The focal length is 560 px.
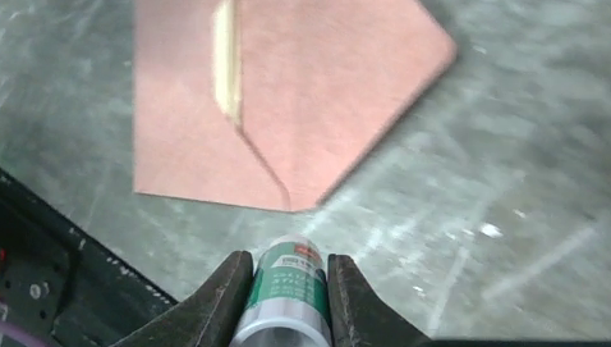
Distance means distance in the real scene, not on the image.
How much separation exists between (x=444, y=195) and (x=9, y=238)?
0.310 m

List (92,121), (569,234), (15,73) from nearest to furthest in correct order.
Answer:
(569,234), (92,121), (15,73)

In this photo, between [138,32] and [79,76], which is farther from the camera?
[79,76]

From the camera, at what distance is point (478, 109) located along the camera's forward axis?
0.830 ft

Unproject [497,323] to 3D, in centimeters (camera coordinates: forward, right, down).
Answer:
(25.7, 9.1, 7.0)

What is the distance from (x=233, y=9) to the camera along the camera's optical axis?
0.307 meters

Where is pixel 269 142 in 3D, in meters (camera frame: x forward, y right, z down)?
(0.304, -0.020, -0.016)

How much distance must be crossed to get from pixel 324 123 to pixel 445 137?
0.062 meters

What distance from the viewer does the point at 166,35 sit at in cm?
32.8

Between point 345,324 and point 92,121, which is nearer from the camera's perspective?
point 345,324

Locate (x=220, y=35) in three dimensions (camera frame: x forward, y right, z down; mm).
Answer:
(310, -47, -76)

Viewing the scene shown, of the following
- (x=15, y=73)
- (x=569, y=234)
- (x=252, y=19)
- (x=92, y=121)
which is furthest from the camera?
(x=15, y=73)

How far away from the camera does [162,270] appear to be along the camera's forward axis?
348 mm

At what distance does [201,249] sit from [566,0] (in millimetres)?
232

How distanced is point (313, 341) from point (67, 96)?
32.5 centimetres

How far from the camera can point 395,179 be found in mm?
274

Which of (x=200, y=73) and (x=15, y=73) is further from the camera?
(x=15, y=73)

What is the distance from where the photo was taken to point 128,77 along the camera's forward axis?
34.8 cm

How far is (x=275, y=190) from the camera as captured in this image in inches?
11.94

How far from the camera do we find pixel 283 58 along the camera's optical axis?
0.296m

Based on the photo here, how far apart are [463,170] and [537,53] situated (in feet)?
0.198

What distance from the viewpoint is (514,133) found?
0.809 feet
